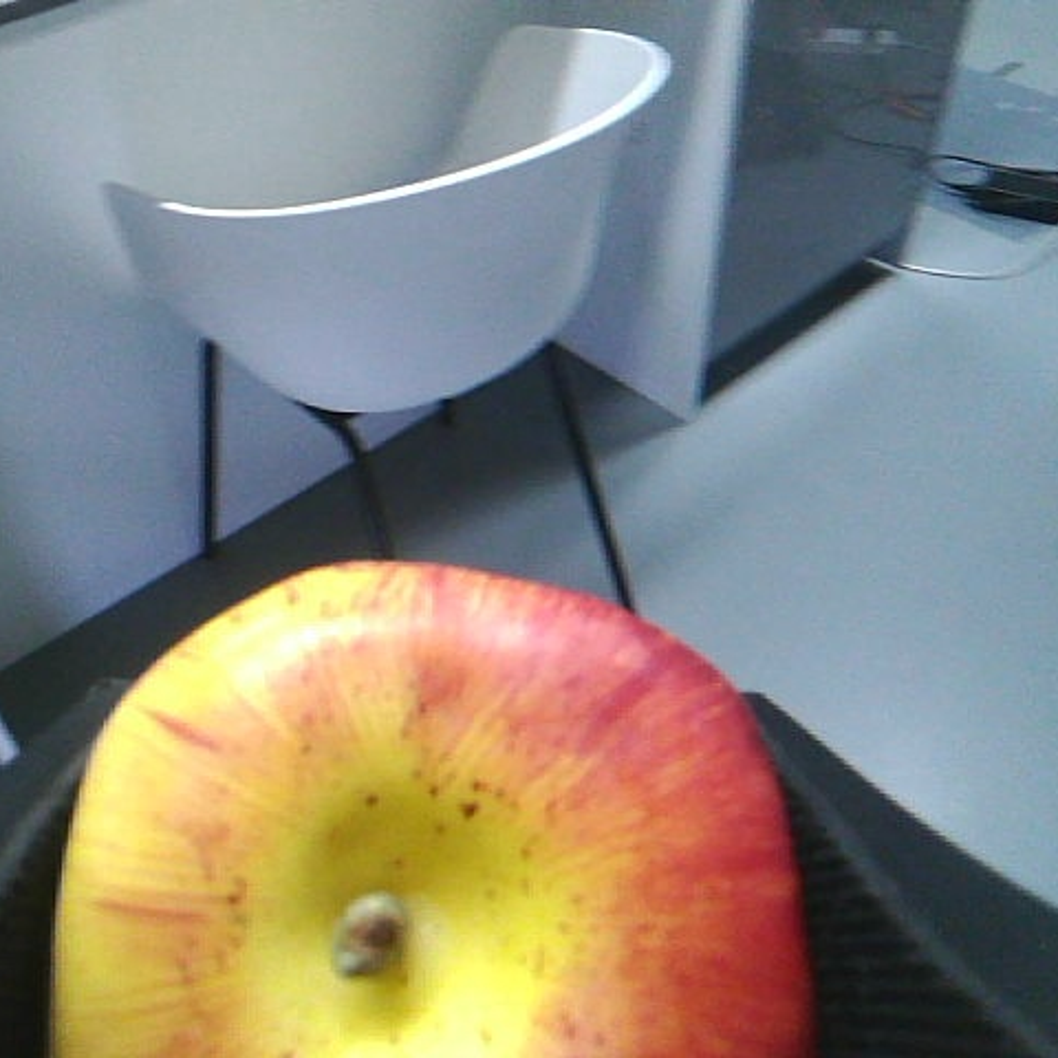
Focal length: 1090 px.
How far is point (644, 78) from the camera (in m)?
1.00
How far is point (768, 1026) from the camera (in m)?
0.08
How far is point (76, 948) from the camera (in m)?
0.09
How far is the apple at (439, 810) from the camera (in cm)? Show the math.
Physical size ≈ 5.9 cm
Edges: (76, 810), (783, 810)
Apparent size = 783 − 76 = 707 px
Depth = focal length × physical size / apparent size = 1090 × 5.9 / 707 = 9.1 cm
